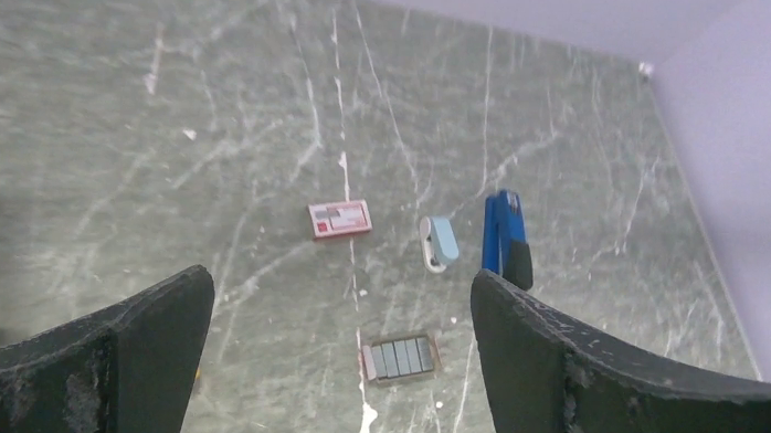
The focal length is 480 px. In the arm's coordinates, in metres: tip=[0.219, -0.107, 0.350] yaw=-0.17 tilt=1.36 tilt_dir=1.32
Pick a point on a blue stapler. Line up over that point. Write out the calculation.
Blue stapler: at (506, 249)
Going straight down, the gripper lands at: (225, 389)
Gap right in the image ≈ 0.294 m
Gap up in the image ≈ 0.162 m
Image right, in the arm's axes = (cos(yaw), sin(yaw)) = (cos(-0.17), sin(-0.17)) = (0.986, -0.169)
Image up, in the arm's axes = (-sin(yaw), cos(yaw)) = (0.169, 0.986)
Move = gap right × image right + gap up × image up = 0.294 × (0.986, -0.169) + 0.162 × (0.169, 0.986) = (0.317, 0.110) m
Goal = tip + move = (0.219, -0.107) + (0.317, 0.110) = (0.536, 0.003) m
Distance to move = √(0.317² + 0.110²) = 0.336 m
Already lined up (within 0.02 m)? 0.336 ≥ 0.02, so no
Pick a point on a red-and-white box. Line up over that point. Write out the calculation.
Red-and-white box: at (339, 218)
Going straight down, the gripper lands at: (225, 389)
Gap right in the image ≈ 0.100 m
Gap up in the image ≈ 0.184 m
Image right, in the arm's axes = (cos(yaw), sin(yaw)) = (cos(-0.17), sin(-0.17)) = (0.986, -0.169)
Image up, in the arm's axes = (-sin(yaw), cos(yaw)) = (0.169, 0.986)
Move = gap right × image right + gap up × image up = 0.100 × (0.986, -0.169) + 0.184 × (0.169, 0.986) = (0.130, 0.165) m
Goal = tip + move = (0.219, -0.107) + (0.130, 0.165) = (0.349, 0.058) m
Distance to move = √(0.130² + 0.165²) = 0.210 m
Already lined up (within 0.02 m)? 0.210 ≥ 0.02, so no
